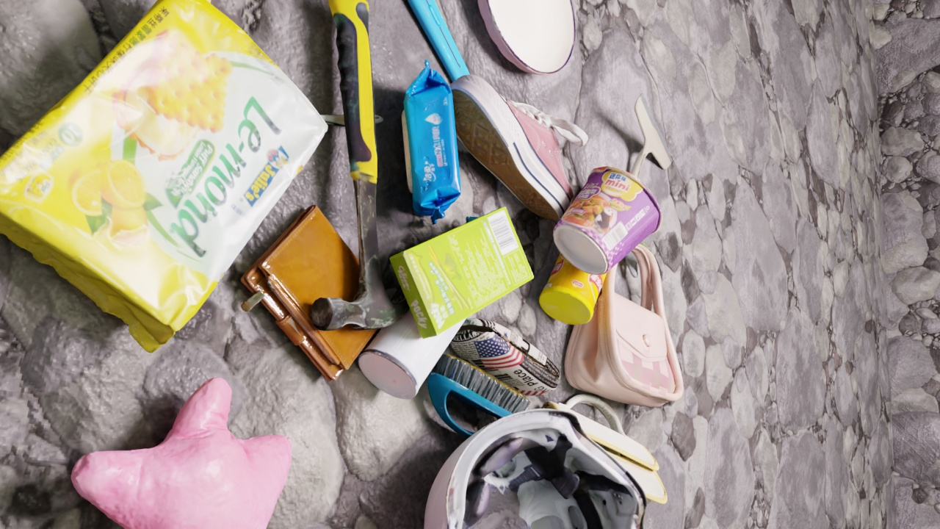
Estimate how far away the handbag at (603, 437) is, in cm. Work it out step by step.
Opposite edges: (552, 401), (666, 503)
Real span across the line of sight ≈ 19.4 cm
Span in the image = √((666 - 552)² + (503 - 401)²) = 153 px
Focal length ≈ 670 px
Depth = focal length · real span / span in the image = 670 · 19.4 / 153 = 85.0 cm
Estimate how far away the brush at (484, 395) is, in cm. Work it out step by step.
Opposite edges: (440, 357), (526, 409)
Real span across the line of sight ≈ 11.0 cm
Span in the image = √((526 - 440)² + (409 - 357)²) = 100 px
Depth = focal length · real span / span in the image = 670 · 11.0 / 100 = 73.7 cm
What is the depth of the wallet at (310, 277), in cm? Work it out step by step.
Opposite edges: (269, 247), (369, 342)
Real span across the line of sight ≈ 12.6 cm
Span in the image = √((369 - 269)² + (342 - 247)²) = 138 px
Depth = focal length · real span / span in the image = 670 · 12.6 / 138 = 61.2 cm
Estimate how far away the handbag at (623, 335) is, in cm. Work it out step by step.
Opposite edges: (638, 244), (637, 405)
Real span across the line of sight ≈ 23.0 cm
Span in the image = √((638 - 637)² + (405 - 244)²) = 161 px
Depth = focal length · real span / span in the image = 670 · 23.0 / 161 = 95.7 cm
